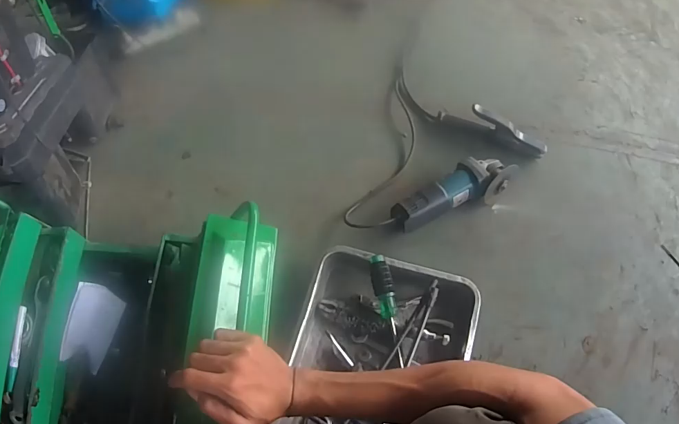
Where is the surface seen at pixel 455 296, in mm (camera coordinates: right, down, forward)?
(198, 144, 699)

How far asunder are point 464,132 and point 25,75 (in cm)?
91.1

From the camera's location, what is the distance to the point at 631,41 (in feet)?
4.156

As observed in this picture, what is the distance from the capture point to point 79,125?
2.704ft

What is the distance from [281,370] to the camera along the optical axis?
415 mm

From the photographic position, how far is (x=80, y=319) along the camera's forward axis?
22.88 inches

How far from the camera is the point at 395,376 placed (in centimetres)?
39.9

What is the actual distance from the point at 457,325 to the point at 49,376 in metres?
0.659

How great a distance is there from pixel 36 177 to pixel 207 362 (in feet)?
1.569

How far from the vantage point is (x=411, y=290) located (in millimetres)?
713

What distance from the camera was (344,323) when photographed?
69.3 centimetres

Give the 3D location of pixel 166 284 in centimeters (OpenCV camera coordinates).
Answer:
(-24.0, 10.2, 55.7)

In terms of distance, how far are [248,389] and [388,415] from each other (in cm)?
13.6

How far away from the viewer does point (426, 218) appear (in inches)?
30.87

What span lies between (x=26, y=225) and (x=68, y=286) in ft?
0.397

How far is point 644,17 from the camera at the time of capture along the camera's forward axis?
1.373 metres

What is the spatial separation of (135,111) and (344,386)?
84.1 cm

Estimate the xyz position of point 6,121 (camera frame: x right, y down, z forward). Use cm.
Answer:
(-52.1, -14.3, 51.0)
